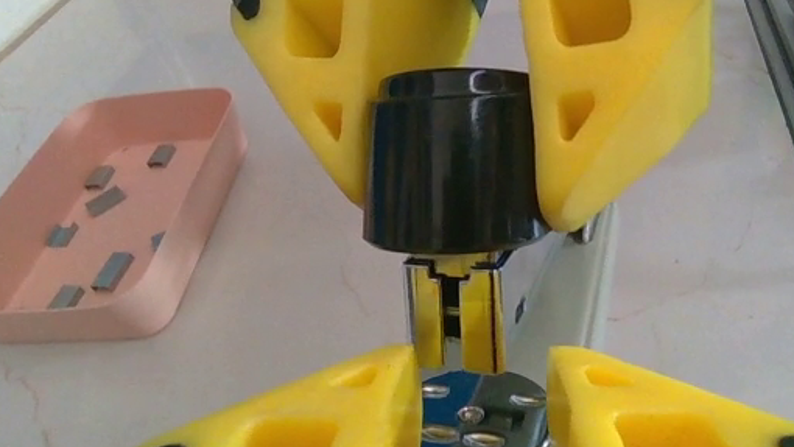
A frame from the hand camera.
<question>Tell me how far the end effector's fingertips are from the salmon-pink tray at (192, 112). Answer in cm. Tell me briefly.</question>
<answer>41.3 cm, roughly.</answer>
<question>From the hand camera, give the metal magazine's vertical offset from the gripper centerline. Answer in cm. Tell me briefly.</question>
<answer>Around 1.3 cm up, I think.</answer>
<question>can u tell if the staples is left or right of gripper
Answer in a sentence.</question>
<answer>That's left.</answer>
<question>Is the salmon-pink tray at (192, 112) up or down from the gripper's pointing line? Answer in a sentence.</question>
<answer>For pointing at the salmon-pink tray at (192, 112), the required vertical shift in gripper coordinates is down.</answer>
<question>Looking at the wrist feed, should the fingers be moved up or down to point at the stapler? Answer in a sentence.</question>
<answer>Move up in the image.</answer>
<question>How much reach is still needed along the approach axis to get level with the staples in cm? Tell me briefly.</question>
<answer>29.8 cm forward.</answer>
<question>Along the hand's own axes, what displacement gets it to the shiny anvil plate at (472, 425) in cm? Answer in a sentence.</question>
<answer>Travel 0.2 cm to the left, 0.5 cm down and 0.4 cm back.</answer>
